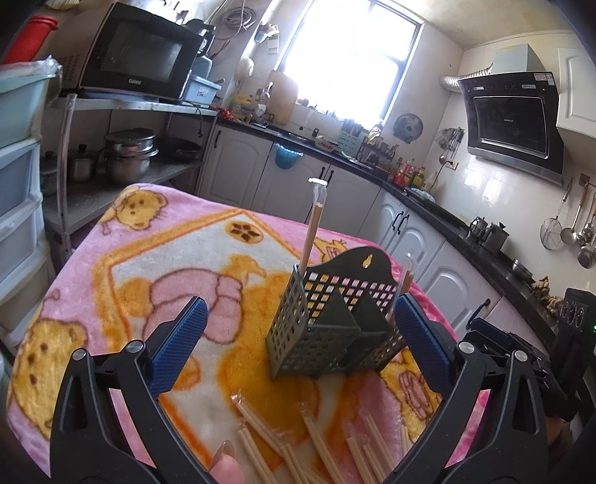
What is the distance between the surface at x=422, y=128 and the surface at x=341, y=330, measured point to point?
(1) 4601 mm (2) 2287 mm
2

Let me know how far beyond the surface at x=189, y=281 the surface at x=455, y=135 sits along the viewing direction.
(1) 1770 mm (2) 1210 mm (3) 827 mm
2

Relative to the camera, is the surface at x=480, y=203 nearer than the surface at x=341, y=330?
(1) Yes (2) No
2

